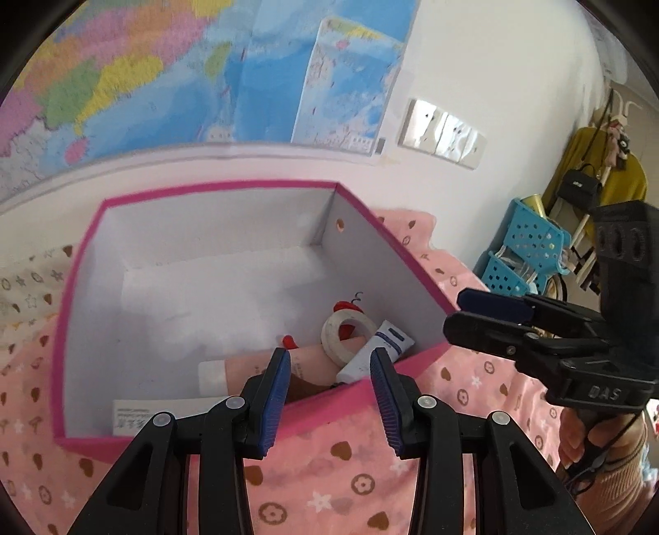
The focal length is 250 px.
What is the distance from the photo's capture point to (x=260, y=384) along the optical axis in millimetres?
87

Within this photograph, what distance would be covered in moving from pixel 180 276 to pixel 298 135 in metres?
0.226

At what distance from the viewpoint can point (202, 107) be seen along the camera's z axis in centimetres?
19.3

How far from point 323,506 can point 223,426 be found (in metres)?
0.155

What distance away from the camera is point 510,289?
707 mm

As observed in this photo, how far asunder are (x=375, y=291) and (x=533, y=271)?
28.37 inches

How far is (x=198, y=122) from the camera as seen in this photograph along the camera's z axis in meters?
0.204

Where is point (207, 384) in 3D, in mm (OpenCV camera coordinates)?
(-99, 76, 176)

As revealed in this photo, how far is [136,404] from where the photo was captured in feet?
0.378

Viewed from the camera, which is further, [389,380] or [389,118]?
[389,118]

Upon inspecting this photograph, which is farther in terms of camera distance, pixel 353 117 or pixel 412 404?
pixel 353 117

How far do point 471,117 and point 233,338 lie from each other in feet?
1.765

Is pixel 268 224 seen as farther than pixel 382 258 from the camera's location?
Yes

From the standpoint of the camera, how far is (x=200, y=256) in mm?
292

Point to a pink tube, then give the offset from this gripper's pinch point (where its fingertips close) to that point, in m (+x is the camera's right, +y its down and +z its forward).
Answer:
[305, 362], offset (-0.021, 0.025, 0.072)

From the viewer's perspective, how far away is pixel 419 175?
1.338ft

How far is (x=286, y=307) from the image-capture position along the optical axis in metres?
0.280

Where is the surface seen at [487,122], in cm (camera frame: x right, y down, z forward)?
(33.0, -35.2, 37.1)
